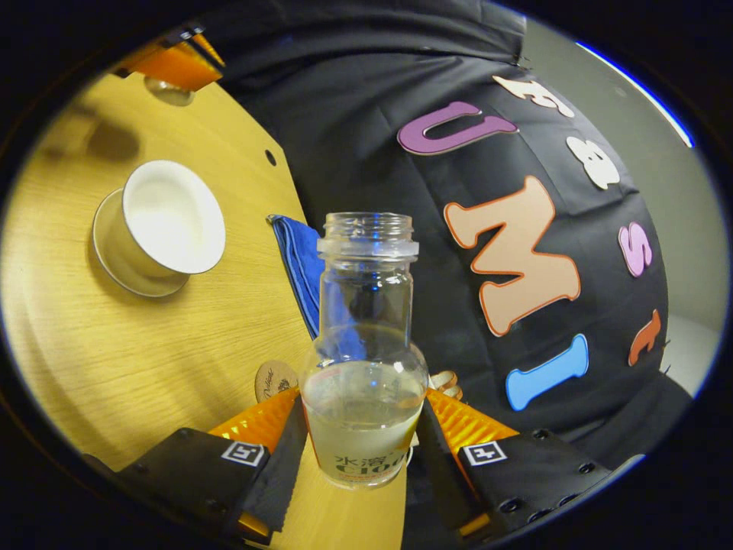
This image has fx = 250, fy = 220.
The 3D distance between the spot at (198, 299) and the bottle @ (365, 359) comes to 20.9cm.
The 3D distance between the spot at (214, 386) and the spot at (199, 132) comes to 46.8cm.
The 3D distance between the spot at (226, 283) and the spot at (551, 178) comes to 83.8cm.
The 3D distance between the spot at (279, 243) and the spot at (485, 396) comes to 63.9cm.
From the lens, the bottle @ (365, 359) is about 8.8cm away.
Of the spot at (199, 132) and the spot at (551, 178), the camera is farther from the spot at (551, 178).
